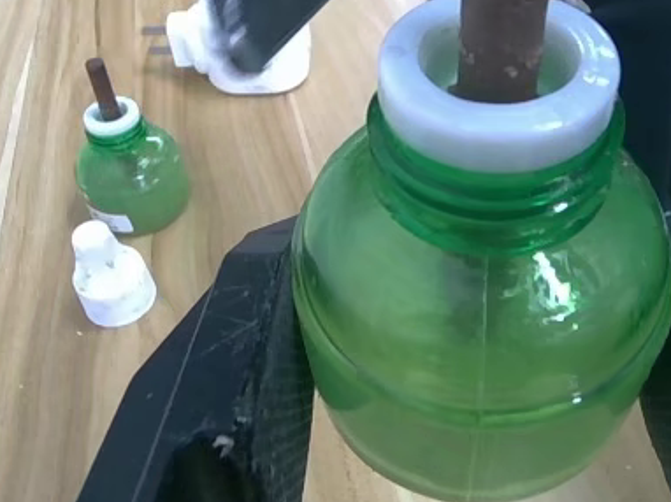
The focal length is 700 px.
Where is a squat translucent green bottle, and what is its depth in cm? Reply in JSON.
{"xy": [483, 309], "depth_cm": 6.3}
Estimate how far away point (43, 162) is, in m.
0.34
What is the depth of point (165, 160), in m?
0.29
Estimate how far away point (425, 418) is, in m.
0.07
